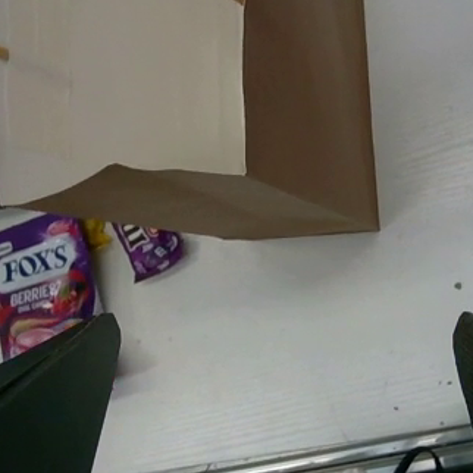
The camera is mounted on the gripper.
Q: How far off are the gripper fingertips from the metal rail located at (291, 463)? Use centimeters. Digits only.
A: 35.4
